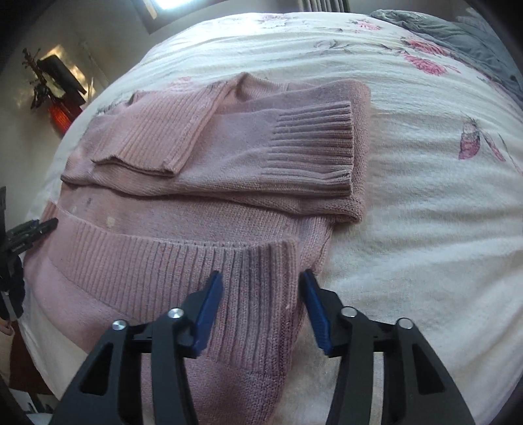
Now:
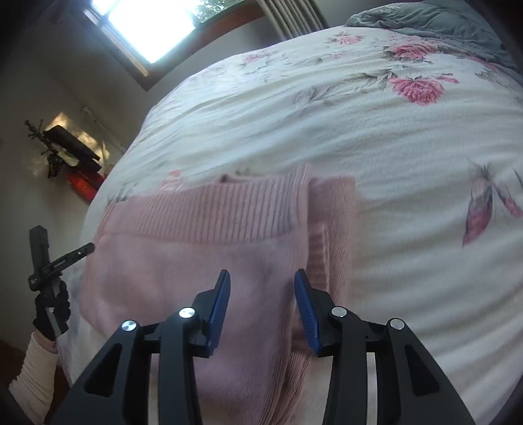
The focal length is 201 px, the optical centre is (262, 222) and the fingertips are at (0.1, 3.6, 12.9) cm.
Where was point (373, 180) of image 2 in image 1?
[384, 100]
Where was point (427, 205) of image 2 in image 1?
[428, 124]
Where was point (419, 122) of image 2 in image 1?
[423, 80]
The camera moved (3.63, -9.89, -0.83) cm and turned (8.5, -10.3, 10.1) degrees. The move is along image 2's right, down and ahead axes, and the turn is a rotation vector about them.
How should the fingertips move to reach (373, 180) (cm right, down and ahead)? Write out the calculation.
Same point in image 1: (384, 100)
Lens distortion: too large to triangulate
Estimated depth ≈ 16.4 cm
Right of the camera ≈ 10.4 cm
Down from the camera ≈ -3.9 cm
From the fingertips = (right, down, depth) - fingertips = (10.4, -3.9, 16.4) - (0.1, 3.6, 12.9) = (10.3, -7.5, 3.5) cm
Between the fingers? no
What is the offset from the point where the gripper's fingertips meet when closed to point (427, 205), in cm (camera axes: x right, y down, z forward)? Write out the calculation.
Same point in image 1: (428, 124)
Lens distortion: too large to triangulate
Estimated depth ≈ 12.6 cm
Right of the camera ≈ 13.9 cm
Down from the camera ≈ -1.4 cm
From the fingertips = (right, down, depth) - fingertips = (13.9, -1.4, 12.6) - (0.1, 3.6, 12.9) = (13.8, -5.0, -0.3) cm
Between the fingers? no
